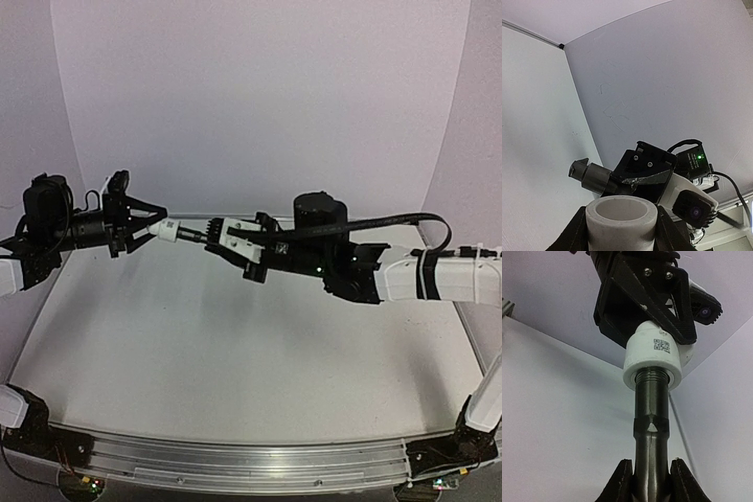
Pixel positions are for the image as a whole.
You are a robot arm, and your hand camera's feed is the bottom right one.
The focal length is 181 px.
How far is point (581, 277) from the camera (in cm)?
43.8
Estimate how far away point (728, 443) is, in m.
0.554
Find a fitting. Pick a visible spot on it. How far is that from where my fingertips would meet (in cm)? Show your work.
Where the fingertips would meet: at (654, 466), depth ≈ 9.4 cm
Fitting: at (653, 364), depth ≈ 10.1 cm
Ahead = object depth − fingertip depth = 10.1 − 9.4 = 0.7 cm
Right of the fingertips ≈ -0.1 cm
Down from the fingertips ≈ -5.8 cm
Straight-line distance = √(ahead² + right² + down²) = √(0.7² + (-0.1)² + (-5.8)²) = 5.8 cm
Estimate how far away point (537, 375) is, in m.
0.399
